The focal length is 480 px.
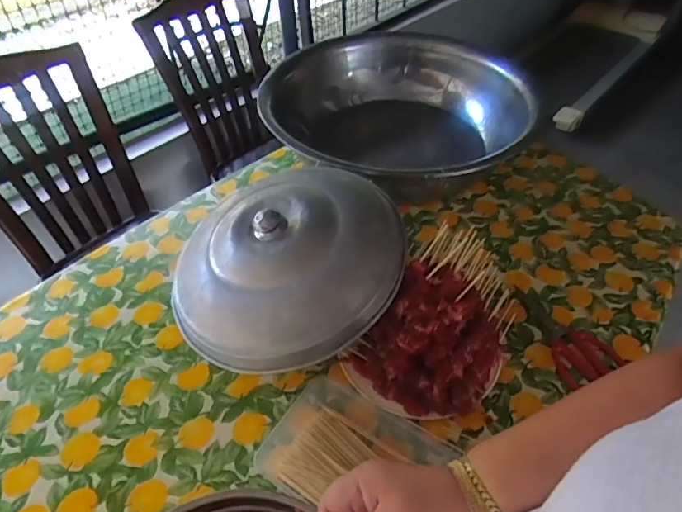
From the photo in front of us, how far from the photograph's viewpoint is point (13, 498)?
63.6cm

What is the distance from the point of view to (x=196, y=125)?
61.74 inches

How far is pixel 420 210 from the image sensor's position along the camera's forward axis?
1.00 m

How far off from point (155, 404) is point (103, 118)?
909mm

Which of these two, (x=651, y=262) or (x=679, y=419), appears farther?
(x=651, y=262)

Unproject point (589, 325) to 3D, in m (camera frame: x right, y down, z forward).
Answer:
(0.423, 0.118, 0.810)

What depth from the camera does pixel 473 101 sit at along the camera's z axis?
45.21 inches

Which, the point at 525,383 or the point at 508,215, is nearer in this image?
the point at 525,383

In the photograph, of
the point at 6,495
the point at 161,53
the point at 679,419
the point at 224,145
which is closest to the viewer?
the point at 679,419

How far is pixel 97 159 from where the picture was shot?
1.36 m

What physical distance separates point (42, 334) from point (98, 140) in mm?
720

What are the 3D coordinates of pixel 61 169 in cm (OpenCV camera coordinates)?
(-75.5, -23.4, 130.6)

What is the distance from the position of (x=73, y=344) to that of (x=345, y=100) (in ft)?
2.90

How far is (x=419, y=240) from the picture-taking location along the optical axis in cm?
93.1

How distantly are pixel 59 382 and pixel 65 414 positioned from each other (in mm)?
58

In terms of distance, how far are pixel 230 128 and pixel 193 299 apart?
1.14m

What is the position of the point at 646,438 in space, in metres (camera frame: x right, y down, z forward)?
(0.149, 0.089, 0.233)

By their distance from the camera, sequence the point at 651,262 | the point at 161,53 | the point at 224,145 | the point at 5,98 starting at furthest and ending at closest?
1. the point at 224,145
2. the point at 161,53
3. the point at 5,98
4. the point at 651,262

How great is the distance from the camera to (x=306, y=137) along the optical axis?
119.2cm

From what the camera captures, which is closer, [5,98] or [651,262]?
[651,262]

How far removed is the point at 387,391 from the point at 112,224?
1105mm

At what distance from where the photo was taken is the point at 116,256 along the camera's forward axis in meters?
0.94

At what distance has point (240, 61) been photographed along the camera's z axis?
1.64 metres
